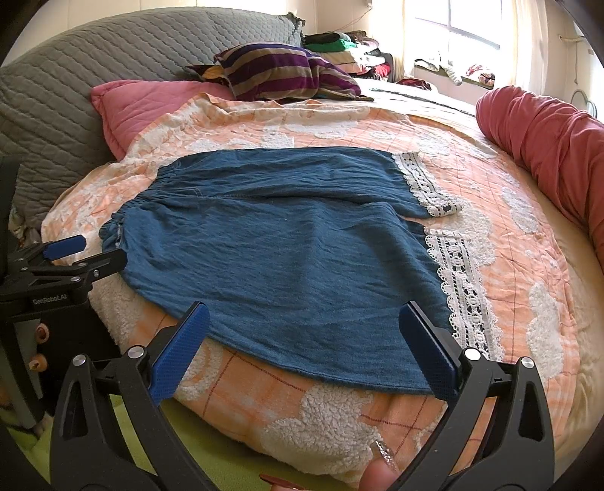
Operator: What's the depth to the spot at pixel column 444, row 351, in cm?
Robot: 6.6 cm
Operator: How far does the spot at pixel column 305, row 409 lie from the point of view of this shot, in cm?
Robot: 13.5 cm
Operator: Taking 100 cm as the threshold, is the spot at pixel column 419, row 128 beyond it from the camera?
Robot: no
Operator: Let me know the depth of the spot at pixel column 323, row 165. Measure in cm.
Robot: 38.7 cm
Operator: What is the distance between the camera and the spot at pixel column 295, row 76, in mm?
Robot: 681 mm
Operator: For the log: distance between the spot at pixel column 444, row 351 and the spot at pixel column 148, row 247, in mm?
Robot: 294 mm
